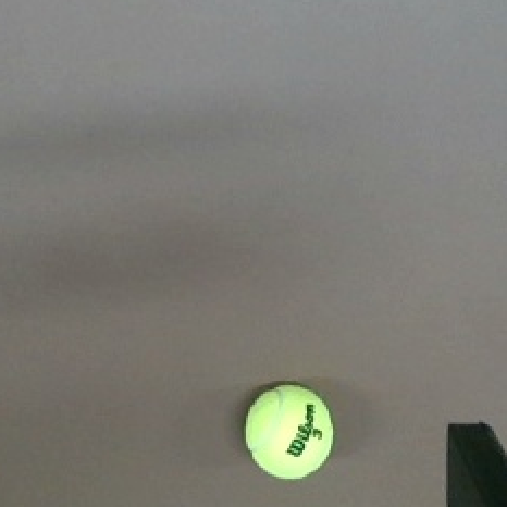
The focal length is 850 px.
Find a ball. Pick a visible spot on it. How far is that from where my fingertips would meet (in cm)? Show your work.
Where the fingertips would meet: pixel (199, 438), depth ≈ 16.4 cm
Ball: pixel (286, 431), depth ≈ 62.9 cm
Ahead = object depth - fingertip depth = 62.9 - 16.4 = 46.5 cm
Right of the fingertips ≈ 3.4 cm
Down from the fingertips ≈ 16.5 cm
Straight-line distance = √(ahead² + right² + down²) = √(46.5² + 3.4² + 16.5²) = 49.5 cm
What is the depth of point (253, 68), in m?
0.638
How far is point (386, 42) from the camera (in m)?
0.633
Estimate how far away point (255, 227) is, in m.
0.659
